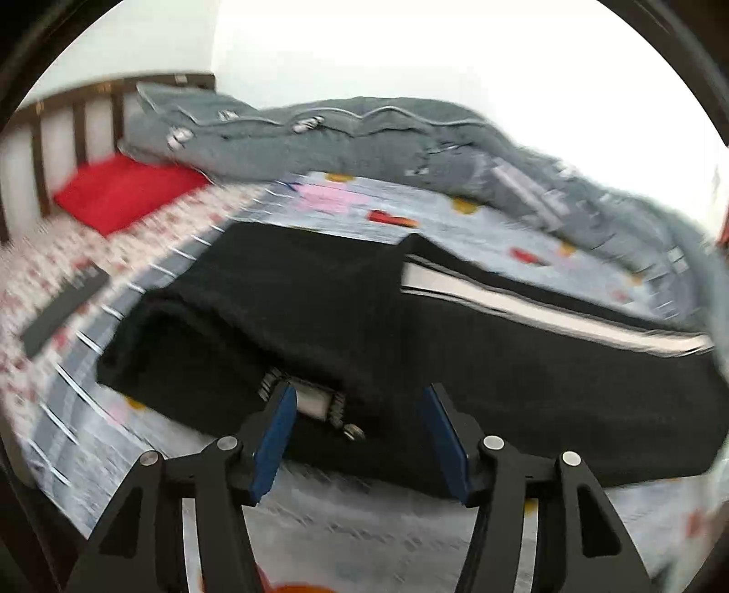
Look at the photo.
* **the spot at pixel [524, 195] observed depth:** 42.8 centimetres
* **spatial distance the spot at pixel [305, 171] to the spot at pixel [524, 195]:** 42.8 centimetres
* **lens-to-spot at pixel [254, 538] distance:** 9.9 centimetres
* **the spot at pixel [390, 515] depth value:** 11.7 centimetres
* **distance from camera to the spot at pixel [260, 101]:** 68.2 centimetres
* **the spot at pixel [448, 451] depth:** 7.8 centimetres
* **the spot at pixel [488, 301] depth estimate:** 25.4 centimetres
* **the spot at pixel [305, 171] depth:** 50.1 centimetres
